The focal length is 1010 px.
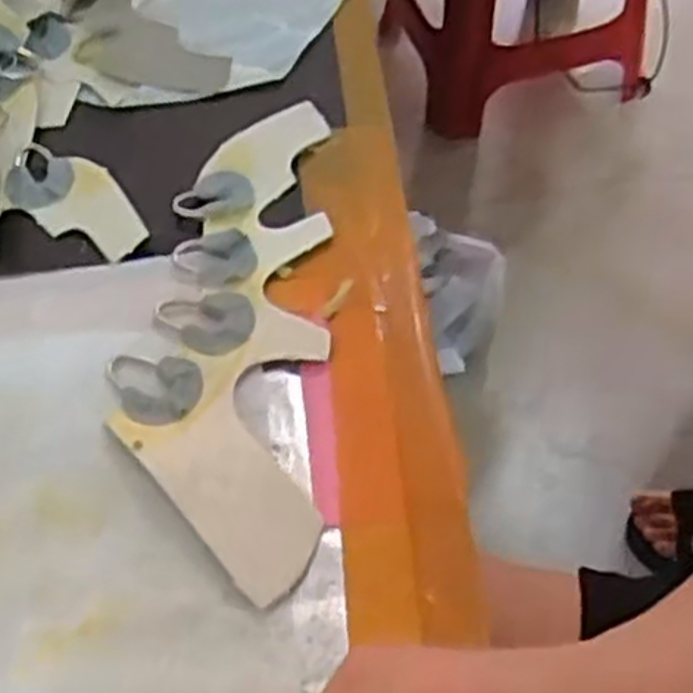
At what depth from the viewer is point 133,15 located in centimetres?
50.1

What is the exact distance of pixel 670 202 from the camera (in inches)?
60.77

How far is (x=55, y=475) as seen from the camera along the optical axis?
1.177ft

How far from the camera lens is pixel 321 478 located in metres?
0.366

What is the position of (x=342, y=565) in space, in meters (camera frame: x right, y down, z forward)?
(-0.002, 0.075, 0.346)

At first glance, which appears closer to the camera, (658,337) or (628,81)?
(658,337)

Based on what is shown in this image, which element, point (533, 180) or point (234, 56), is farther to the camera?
point (533, 180)

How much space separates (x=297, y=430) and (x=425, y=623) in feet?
0.270

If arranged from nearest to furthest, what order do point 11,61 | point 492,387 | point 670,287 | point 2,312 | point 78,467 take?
1. point 78,467
2. point 2,312
3. point 11,61
4. point 492,387
5. point 670,287

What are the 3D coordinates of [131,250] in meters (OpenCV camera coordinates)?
(-0.094, -0.042, 0.432)

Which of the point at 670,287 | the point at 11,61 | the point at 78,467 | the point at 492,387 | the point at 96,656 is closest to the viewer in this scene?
the point at 96,656

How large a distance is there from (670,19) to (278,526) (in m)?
1.489

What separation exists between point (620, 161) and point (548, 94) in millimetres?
147

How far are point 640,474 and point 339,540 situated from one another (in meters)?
1.012

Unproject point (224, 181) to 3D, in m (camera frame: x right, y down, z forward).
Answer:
(-0.055, -0.074, 0.446)

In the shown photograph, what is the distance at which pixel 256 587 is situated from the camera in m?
0.336

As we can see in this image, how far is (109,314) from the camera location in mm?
411

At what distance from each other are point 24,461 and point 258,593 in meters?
0.102

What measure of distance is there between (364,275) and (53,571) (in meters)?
0.174

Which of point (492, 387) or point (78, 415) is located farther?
point (492, 387)

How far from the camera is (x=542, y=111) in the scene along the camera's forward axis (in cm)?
155.9

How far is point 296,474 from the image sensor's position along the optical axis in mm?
364

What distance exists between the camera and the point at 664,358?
1.348 m
